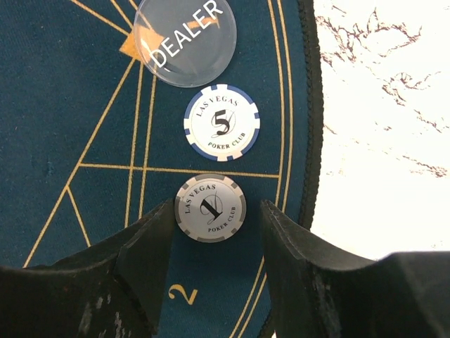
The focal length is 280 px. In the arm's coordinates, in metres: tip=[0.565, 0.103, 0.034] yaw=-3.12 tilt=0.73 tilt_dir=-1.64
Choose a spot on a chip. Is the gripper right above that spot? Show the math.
Chip: pixel (209, 202)
Where the gripper would land: (216, 204)
Gap right in the picture ≈ -0.003 m
Gap up in the picture ≈ 0.002 m
Picture right, in the arm's axes = (cos(yaw), sin(yaw)) = (cos(-3.12), sin(-3.12)) = (-1.000, -0.022)
Picture up, in the arm's axes = (-sin(yaw), cos(yaw)) = (0.022, -1.000)
Move = gap right × picture right + gap up × picture up = -0.003 × (-1.000, -0.022) + 0.002 × (0.022, -1.000) = (0.003, -0.002) m
Target = tip + move = (0.565, 0.103) + (0.003, -0.002) = (0.568, 0.101) m
Length of the move = √(0.003² + (-0.002)²) = 0.004 m
Lined up (within 0.02 m)? 0.004 < 0.02, so yes
